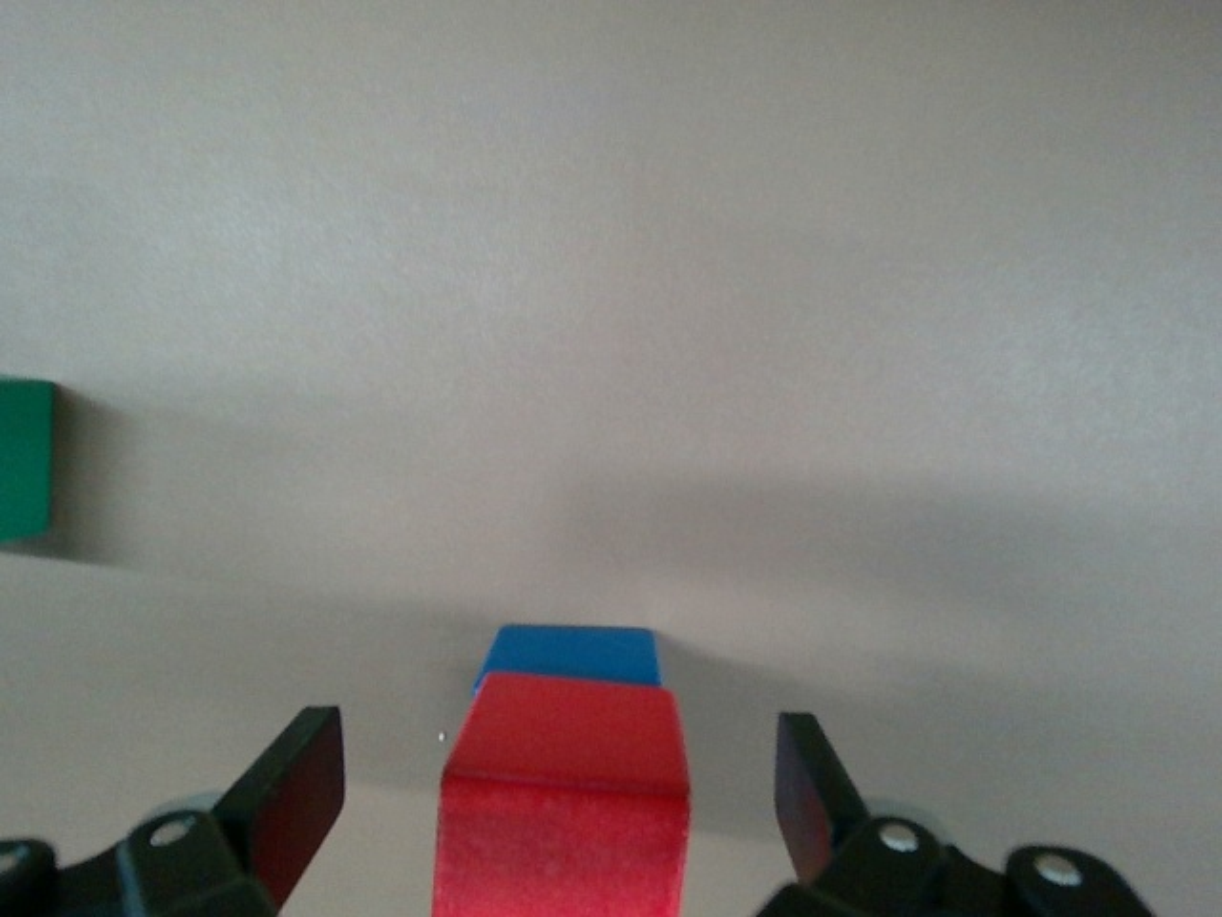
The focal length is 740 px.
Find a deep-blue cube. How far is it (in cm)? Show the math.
Location: (569, 656)
Edge pixels: (484, 660), (655, 651)
Apparent size = sqrt((655 - 484)**2 + (660 - 651)**2) = 171 px
Real size ~ 5.1 cm
Distance from the camera = focal length * real size / apparent size = 740 * 5.1 / 171 = 22.1 cm
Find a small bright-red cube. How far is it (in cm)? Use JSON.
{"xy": [566, 801], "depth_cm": 14.6}
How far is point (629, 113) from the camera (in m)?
0.220
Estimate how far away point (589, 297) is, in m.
0.226
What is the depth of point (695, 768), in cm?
24.3
